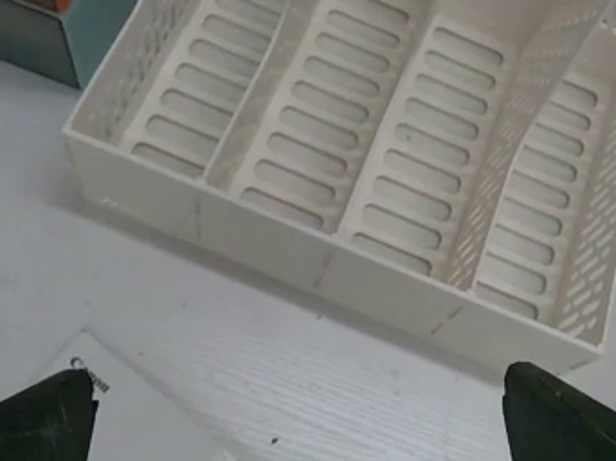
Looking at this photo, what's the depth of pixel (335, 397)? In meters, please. 0.447
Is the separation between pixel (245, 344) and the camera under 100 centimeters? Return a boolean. true
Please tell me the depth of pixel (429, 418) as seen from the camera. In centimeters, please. 45.0
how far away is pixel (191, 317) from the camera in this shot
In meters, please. 0.454
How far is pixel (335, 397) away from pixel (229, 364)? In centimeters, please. 7.0
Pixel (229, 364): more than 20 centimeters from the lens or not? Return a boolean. true
